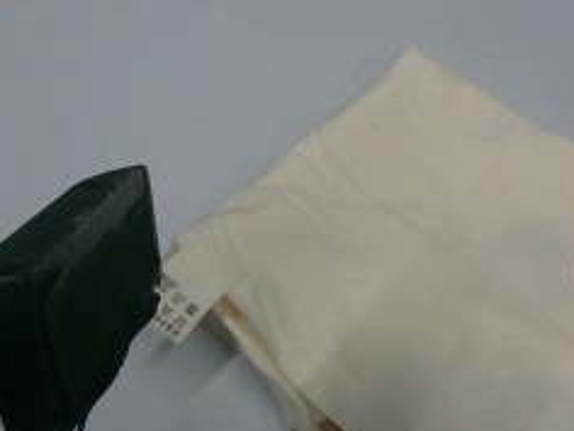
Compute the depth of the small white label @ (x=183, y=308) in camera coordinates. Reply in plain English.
Estimated at 15.3 cm.
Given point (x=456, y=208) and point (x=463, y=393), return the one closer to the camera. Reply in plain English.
Looks like point (x=463, y=393).
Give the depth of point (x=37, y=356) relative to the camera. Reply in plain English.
Approximately 6.8 cm.
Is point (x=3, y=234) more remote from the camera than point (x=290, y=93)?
No
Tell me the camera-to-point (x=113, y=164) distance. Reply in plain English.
Looks like 20.8 cm.
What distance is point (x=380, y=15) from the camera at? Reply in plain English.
I'd say 25.1 cm.
